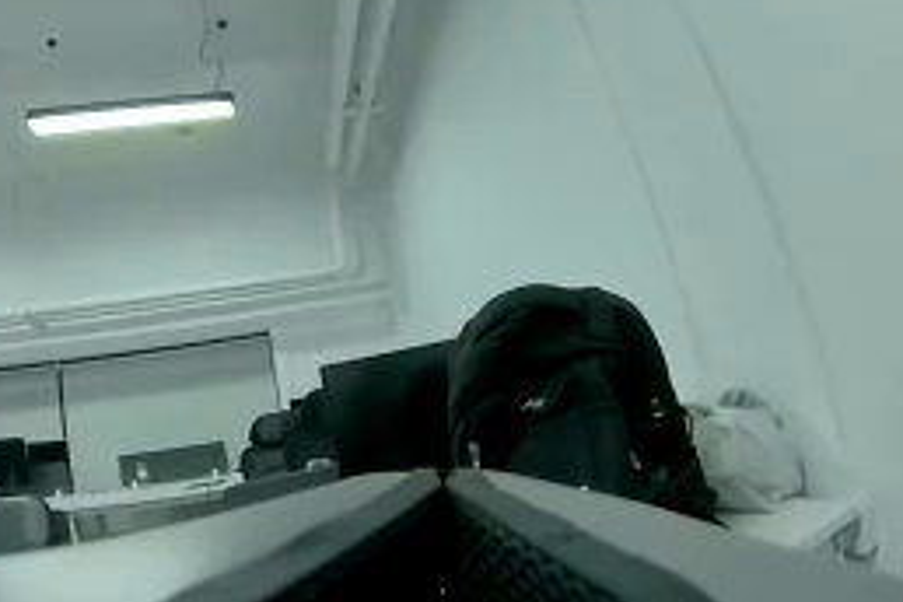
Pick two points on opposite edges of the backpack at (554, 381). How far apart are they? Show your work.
Actual span ~ 33.3 cm
Endpoints: (450, 360), (680, 408)
Span in pixels = sqrt((680 - 450)**2 + (408 - 360)**2) = 235 px
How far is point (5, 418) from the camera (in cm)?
322.8
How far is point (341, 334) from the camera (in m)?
3.905
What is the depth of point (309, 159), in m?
4.145
